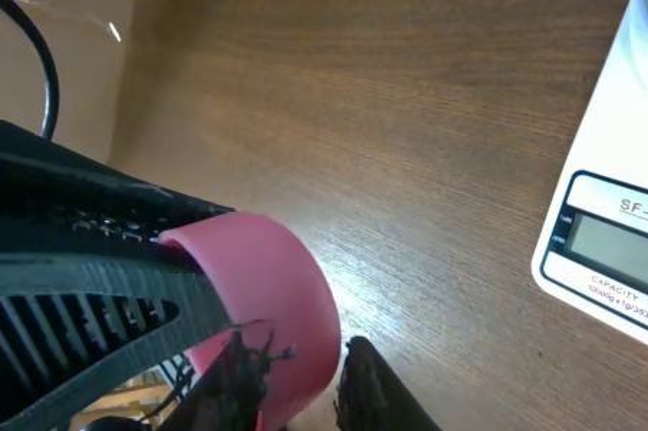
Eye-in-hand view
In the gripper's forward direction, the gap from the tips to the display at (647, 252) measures 9.3 centimeters.
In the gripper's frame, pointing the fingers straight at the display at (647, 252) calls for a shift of 14.2 centimeters to the right and 3.4 centimeters down.
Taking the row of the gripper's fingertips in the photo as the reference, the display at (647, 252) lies above it.
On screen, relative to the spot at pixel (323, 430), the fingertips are higher.
